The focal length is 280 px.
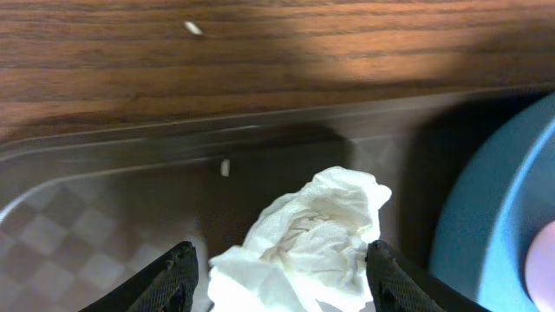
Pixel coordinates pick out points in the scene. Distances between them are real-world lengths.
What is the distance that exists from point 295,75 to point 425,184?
8.3cm

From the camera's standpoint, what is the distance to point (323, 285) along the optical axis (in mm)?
94

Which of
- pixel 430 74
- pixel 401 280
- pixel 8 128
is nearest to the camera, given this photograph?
pixel 401 280

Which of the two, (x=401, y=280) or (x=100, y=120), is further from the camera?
(x=100, y=120)

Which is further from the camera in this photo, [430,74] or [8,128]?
[430,74]

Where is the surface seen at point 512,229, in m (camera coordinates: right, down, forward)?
(0.124, 0.039, 0.148)

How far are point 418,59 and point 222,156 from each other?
0.355 feet

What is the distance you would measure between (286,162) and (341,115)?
0.104 ft

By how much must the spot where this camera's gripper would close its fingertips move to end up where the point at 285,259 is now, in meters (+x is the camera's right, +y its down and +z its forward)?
(0.003, 0.001, 0.000)

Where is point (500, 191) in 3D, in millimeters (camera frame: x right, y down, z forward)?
(74, 12, 93)

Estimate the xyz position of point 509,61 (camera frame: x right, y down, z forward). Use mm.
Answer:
(126, -52, 153)

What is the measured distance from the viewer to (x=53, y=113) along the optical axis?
10.8 cm

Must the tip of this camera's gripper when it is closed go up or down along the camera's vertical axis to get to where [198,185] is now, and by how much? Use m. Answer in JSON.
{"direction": "up", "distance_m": 0.021}

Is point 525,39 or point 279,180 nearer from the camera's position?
point 279,180

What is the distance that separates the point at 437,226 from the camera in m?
0.128

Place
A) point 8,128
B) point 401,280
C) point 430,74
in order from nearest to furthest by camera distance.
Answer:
point 401,280, point 8,128, point 430,74

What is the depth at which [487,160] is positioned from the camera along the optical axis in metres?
0.109

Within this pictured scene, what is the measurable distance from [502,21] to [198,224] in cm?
18.9

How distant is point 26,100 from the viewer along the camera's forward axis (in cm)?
10.7

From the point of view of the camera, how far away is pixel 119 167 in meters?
0.110

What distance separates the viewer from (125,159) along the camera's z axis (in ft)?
0.357

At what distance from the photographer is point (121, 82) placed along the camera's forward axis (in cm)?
11.4

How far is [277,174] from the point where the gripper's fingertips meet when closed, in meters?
0.038

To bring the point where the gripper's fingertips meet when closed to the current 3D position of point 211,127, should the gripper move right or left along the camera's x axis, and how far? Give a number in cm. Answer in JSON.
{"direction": "left", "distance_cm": 2.6}

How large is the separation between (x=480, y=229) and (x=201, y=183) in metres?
0.104

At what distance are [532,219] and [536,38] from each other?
0.330 feet

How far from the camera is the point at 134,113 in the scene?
11.4cm
